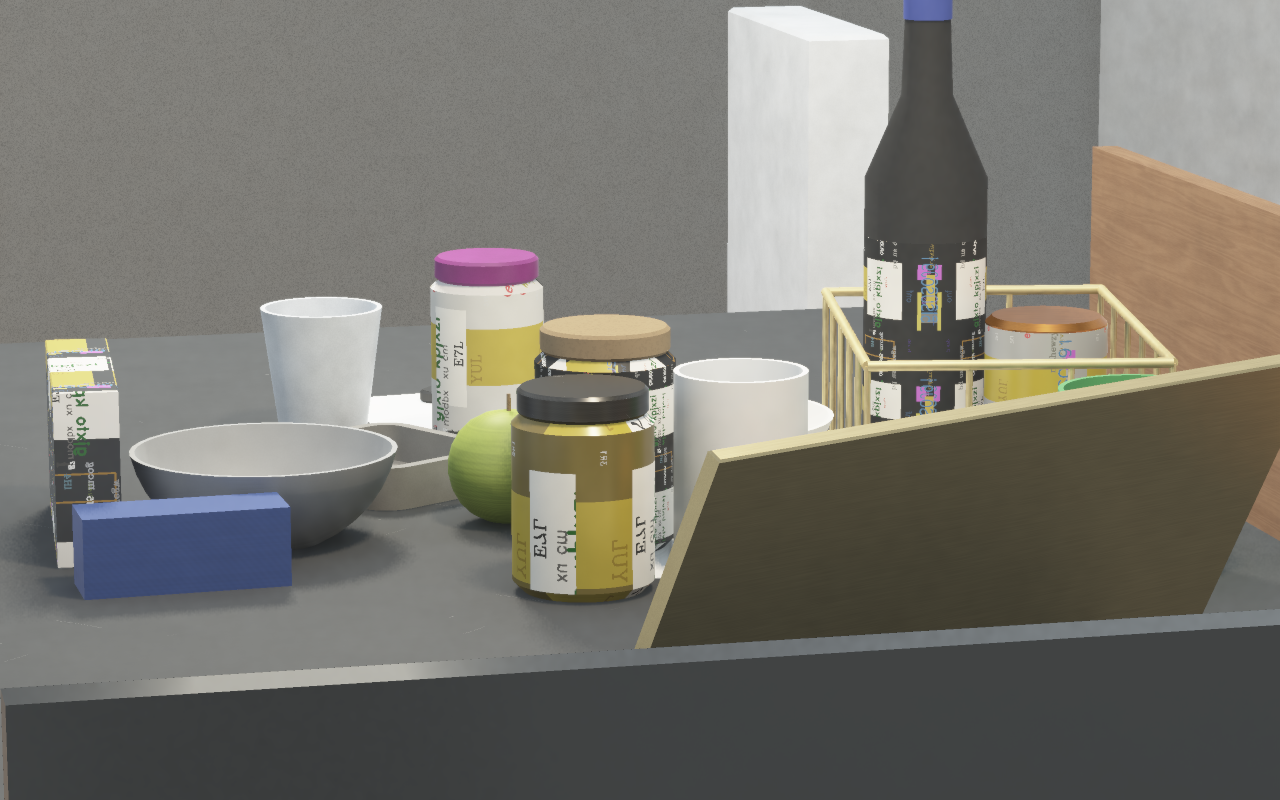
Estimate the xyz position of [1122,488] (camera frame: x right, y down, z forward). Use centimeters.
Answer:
(21.2, 3.9, 173.7)

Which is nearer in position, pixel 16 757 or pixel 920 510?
pixel 16 757

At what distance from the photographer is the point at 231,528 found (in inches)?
85.52

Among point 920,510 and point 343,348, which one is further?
point 343,348

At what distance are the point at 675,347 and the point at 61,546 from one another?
777 millimetres

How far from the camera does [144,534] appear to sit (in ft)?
7.085

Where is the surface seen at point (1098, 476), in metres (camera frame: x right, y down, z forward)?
(0.199, 0.033, 1.720)

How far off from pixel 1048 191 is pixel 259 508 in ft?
13.903

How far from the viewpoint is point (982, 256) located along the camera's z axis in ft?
7.984

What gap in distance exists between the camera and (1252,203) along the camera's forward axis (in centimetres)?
280.3

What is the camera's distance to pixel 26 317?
5500mm

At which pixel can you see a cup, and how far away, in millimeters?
(322,358), 2539 millimeters

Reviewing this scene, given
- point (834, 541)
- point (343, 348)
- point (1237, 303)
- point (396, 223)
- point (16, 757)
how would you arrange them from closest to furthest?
point (16, 757) → point (834, 541) → point (343, 348) → point (1237, 303) → point (396, 223)

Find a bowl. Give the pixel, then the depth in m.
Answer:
[272, 455], 2.361 m

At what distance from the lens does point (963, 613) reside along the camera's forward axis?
1.724m

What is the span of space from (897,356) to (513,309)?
248 mm

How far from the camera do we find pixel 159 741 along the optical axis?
47.60 inches

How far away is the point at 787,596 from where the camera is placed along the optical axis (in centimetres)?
163.7

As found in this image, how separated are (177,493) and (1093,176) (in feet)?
3.599
